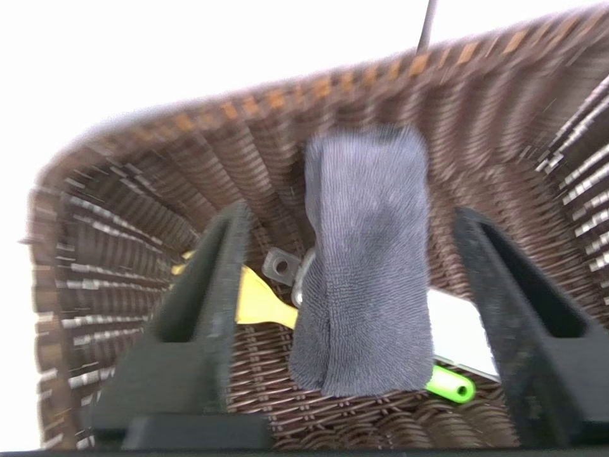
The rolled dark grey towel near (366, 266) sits 21cm from the camera.
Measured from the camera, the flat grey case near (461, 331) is 23cm away.
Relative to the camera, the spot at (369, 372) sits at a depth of 20cm.
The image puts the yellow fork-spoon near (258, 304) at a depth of 24cm.
